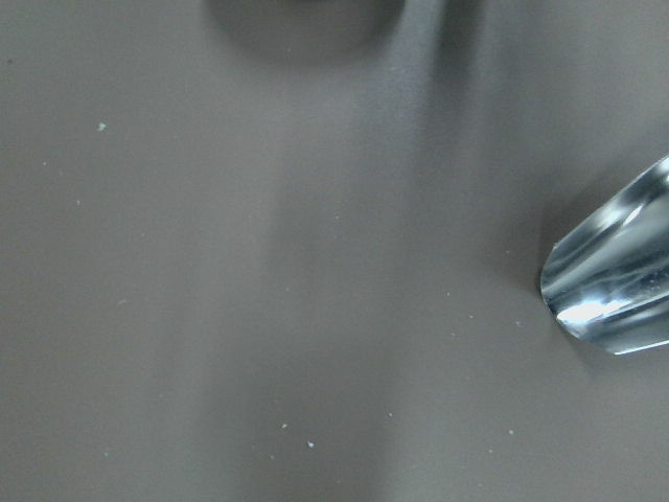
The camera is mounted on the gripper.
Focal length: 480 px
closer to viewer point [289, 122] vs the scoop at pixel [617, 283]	The scoop at pixel [617, 283]
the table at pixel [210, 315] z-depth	30.6 centimeters
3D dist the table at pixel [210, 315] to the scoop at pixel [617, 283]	24.0 centimeters
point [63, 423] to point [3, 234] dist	13.1 centimeters
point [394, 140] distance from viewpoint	30.5 centimeters
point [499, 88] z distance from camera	30.1 centimeters
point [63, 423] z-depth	30.9 centimeters
